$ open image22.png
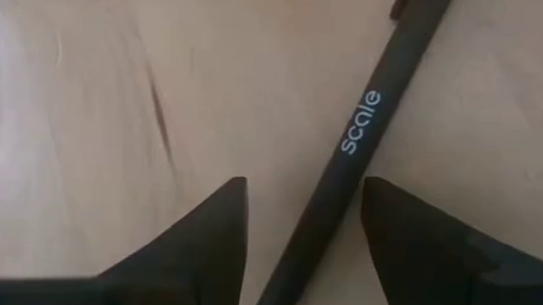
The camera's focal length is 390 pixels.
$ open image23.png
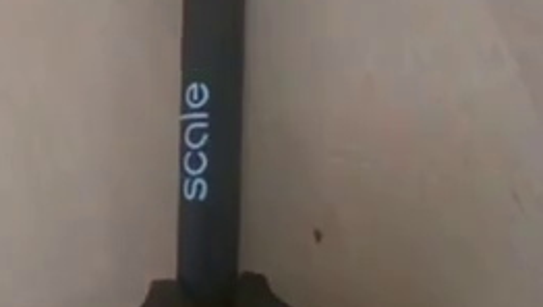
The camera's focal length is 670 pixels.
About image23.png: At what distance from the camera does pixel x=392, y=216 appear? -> 3.5 in.
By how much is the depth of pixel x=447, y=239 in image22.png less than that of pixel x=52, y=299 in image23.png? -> 0.8 in.
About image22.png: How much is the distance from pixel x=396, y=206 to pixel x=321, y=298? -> 1.3 in.
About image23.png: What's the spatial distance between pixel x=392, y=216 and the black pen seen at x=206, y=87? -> 1.1 in.
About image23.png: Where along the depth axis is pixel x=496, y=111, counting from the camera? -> 3.5 in.
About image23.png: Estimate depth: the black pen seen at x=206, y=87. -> 3.5 in.
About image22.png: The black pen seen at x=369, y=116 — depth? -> 3.7 in.
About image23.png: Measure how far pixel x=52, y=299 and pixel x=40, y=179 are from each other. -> 0.7 in.
